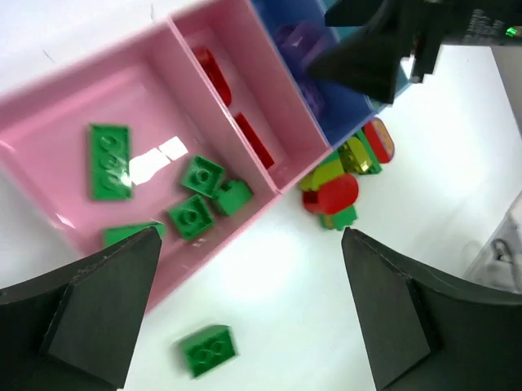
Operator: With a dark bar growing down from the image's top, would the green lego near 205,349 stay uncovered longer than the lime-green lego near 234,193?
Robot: yes
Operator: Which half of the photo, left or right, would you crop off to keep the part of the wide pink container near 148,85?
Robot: right
